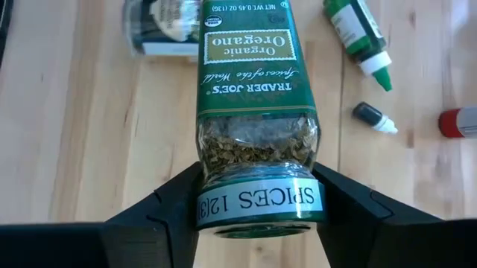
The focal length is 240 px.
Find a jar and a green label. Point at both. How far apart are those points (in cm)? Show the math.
Jar: pixel (261, 200), depth ≈ 6.8 cm
Green label: pixel (254, 82), depth ≈ 8.4 cm
Offset in the image plane ≈ 3.7 cm
Depth offset = 8.4 - 6.8 = 1.6 cm
Total distance = √(offset in the image plane² + depth offset²) = √(3.7² + 1.6²) = 4.0 cm
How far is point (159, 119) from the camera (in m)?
0.25
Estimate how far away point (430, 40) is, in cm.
28.0
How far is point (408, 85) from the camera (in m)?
0.27
